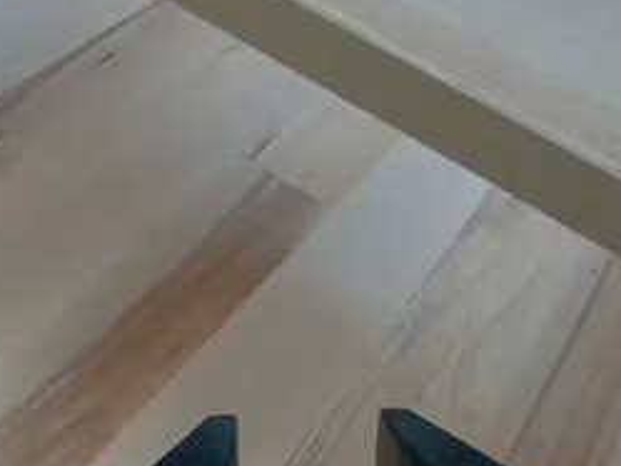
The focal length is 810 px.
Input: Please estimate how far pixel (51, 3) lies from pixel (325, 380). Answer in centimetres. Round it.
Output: Around 22 centimetres
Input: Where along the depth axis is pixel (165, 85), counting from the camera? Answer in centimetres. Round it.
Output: Around 34 centimetres
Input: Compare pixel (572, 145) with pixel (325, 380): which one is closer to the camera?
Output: Pixel (572, 145)
